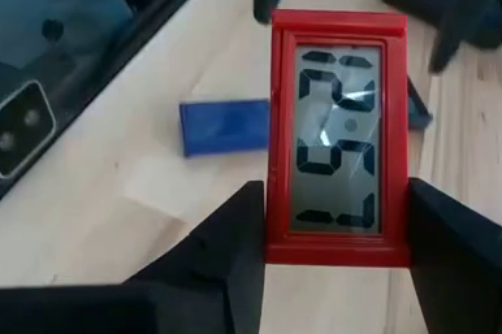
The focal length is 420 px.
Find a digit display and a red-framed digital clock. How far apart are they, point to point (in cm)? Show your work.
Digit display: at (337, 108), depth ≈ 10.6 cm
Red-framed digital clock: at (337, 176), depth ≈ 10.3 cm
Difference in the image plane ≈ 1.7 cm
Depth difference = 10.6 - 10.3 = 0.3 cm
Straight-line distance = √(difference in the image plane² + depth difference²) = √(1.7² + 0.3²) = 1.7 cm
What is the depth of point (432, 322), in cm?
8.4
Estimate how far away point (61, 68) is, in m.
0.256
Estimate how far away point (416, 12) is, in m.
0.437
